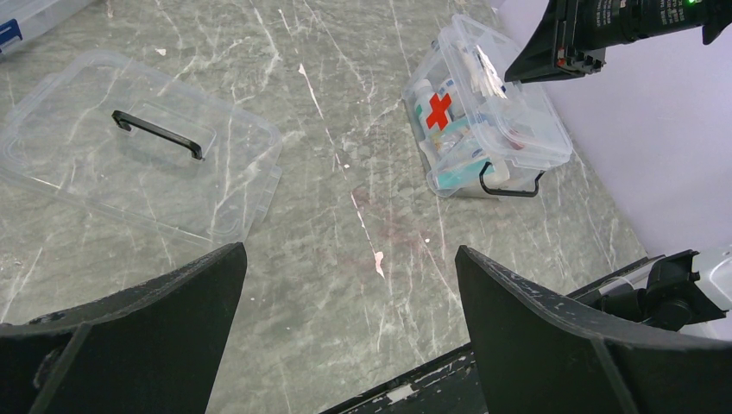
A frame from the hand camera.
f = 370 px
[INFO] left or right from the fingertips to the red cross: right
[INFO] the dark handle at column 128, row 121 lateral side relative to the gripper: left
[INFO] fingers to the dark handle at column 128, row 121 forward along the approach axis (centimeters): 18.8
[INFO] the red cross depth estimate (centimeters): 52.4
